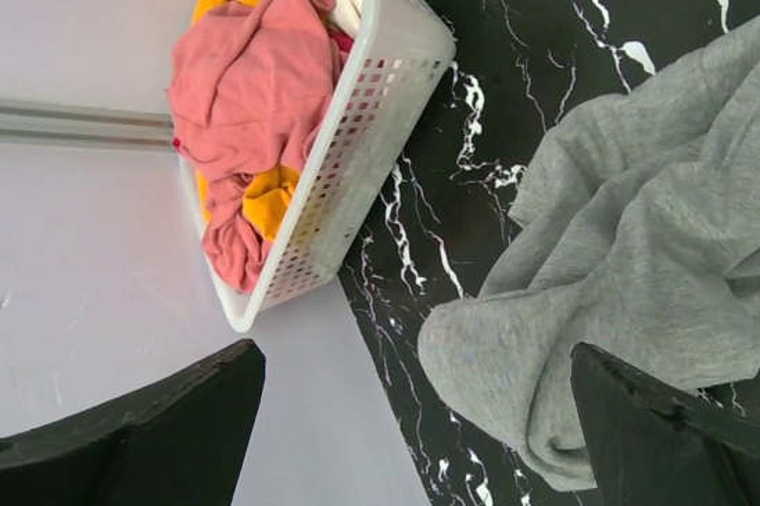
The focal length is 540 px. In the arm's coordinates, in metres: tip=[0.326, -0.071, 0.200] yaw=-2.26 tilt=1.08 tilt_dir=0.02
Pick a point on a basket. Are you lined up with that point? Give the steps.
Basket: at (404, 47)
Spot straight below the gripper: (612, 314)
Offset right in the image ≈ -0.174 m
Offset up in the image ≈ 0.143 m
Image right, in the arm's axes = (cos(yaw), sin(yaw)) = (cos(-2.26), sin(-2.26)) = (-0.636, -0.772)
Image up, in the arm's axes = (-sin(yaw), cos(yaw)) = (0.772, -0.636)
Move = offset right * image right + offset up * image up = -0.174 * (-0.636, -0.772) + 0.143 * (0.772, -0.636) = (0.221, 0.043) m
New position = tip + move = (0.326, -0.071) + (0.221, 0.043) = (0.547, -0.028) m
Length of the move = sqrt(0.221^2 + 0.043^2) = 0.225 m
Lined up (within 0.02 m)? 0.225 >= 0.02, so no
